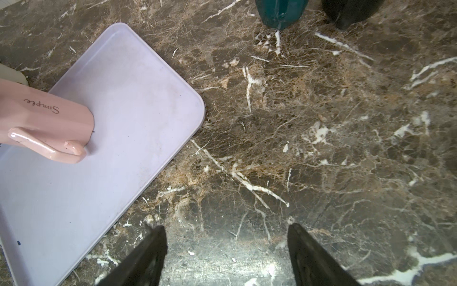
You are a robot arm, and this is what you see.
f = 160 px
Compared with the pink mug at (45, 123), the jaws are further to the right in the image.
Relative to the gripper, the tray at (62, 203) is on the left.
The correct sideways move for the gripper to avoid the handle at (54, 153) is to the right.
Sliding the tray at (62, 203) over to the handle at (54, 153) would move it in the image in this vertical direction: up.
